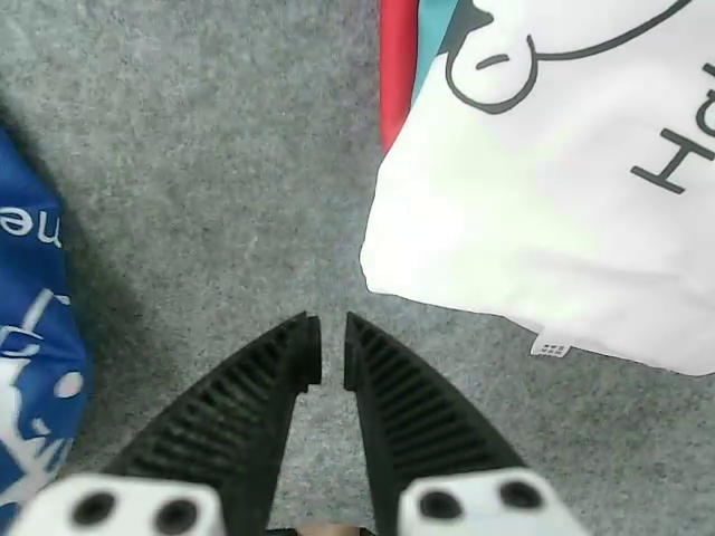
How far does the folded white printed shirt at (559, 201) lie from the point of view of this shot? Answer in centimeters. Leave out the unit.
17.1

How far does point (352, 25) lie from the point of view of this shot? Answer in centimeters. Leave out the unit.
20.1

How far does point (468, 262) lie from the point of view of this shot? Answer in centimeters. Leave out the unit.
18.5

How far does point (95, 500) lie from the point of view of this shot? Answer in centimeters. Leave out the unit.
7.4

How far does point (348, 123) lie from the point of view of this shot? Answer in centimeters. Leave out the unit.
21.1

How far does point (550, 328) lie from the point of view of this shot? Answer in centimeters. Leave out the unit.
20.8

